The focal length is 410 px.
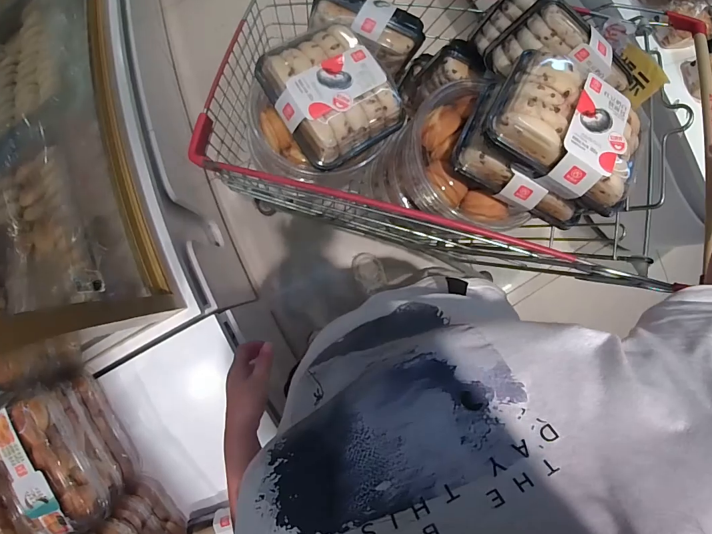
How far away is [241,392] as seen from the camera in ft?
1.52

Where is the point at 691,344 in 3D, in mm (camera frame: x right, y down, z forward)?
(237, 60, 219)

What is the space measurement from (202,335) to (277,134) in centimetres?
34.2

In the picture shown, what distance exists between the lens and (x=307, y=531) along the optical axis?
220 millimetres

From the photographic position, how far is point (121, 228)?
574 millimetres

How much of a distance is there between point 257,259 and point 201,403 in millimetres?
725

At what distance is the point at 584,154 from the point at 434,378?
307 millimetres

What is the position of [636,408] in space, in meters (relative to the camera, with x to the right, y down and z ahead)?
(0.155, 0.085, 0.184)

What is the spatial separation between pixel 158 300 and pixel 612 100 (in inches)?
27.91

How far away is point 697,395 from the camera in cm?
17.3

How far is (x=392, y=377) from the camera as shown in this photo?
274 mm

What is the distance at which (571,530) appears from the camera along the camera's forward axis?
14.9cm

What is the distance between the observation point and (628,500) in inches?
5.72

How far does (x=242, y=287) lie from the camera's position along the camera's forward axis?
1.22 metres

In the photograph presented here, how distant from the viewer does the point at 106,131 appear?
0.60 metres

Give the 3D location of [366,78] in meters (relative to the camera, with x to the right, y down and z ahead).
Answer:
(0.005, -0.256, 0.521)
